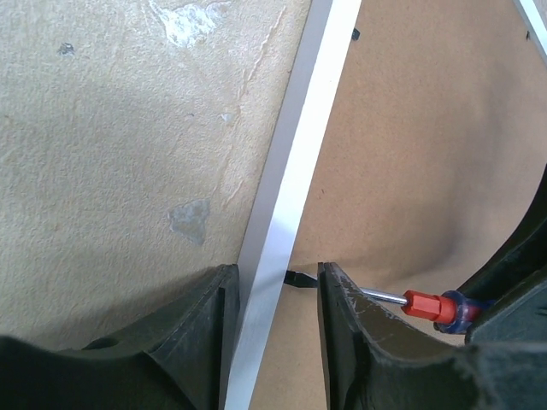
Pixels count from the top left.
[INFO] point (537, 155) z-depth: 336 millimeters
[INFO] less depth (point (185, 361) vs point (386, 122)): point (185, 361)
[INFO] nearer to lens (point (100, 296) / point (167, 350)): point (167, 350)
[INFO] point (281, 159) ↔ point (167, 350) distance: 97 millimeters
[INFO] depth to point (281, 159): 151 millimeters
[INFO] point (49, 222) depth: 113 millimeters
